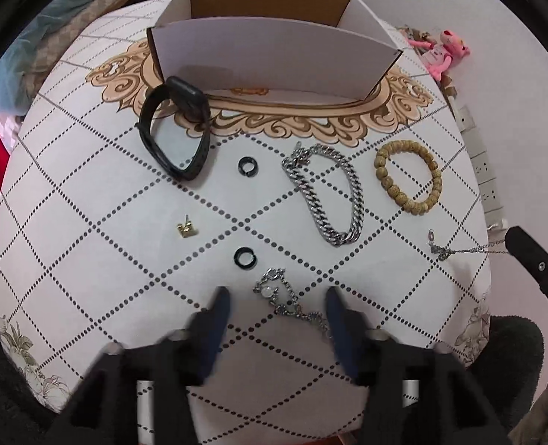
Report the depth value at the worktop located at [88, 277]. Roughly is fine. 0.12 m
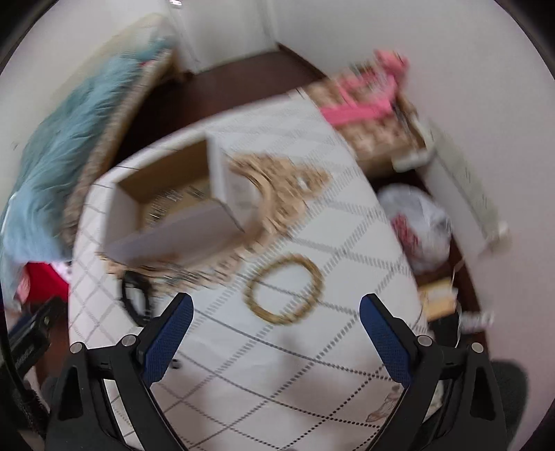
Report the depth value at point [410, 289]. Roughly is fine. 0.19 m
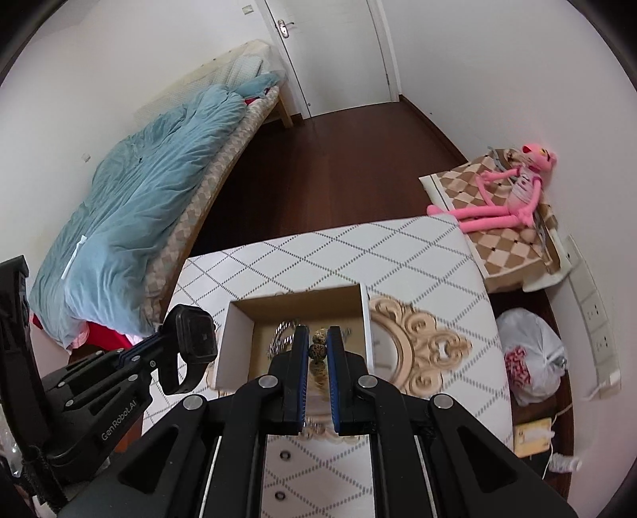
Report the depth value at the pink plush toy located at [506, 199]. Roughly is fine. 0.60 m
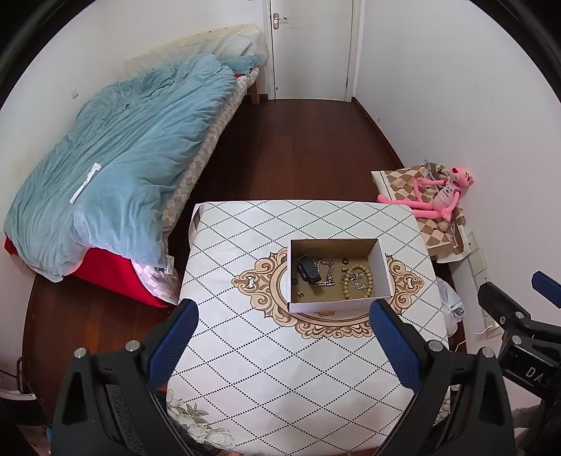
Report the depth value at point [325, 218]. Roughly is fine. 0.51 m
